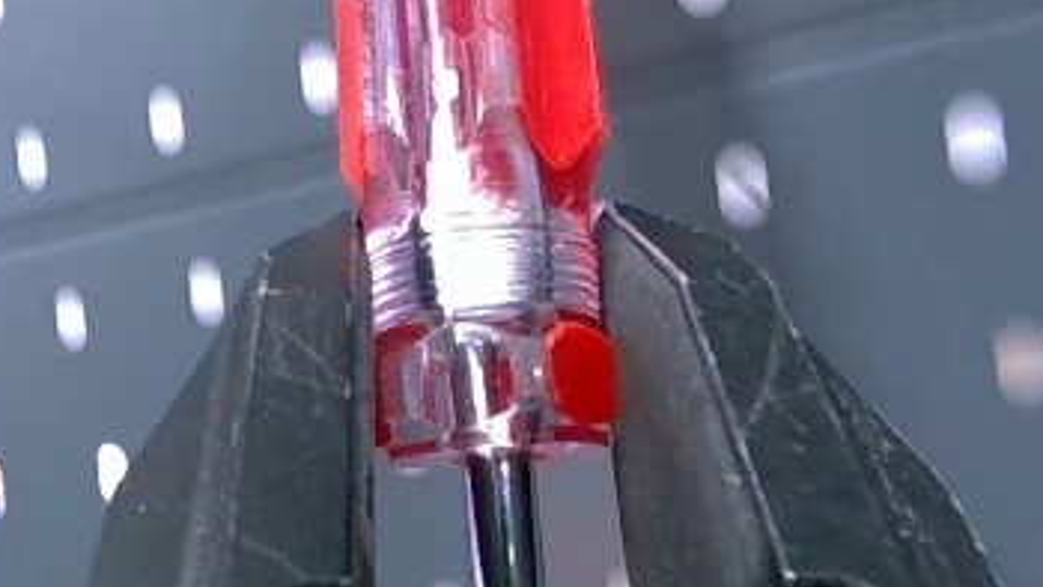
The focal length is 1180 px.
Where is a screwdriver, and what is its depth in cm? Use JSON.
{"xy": [463, 13], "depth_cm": 9.9}
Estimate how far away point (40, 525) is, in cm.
18.4
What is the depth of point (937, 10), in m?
0.127
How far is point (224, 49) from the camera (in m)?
0.160
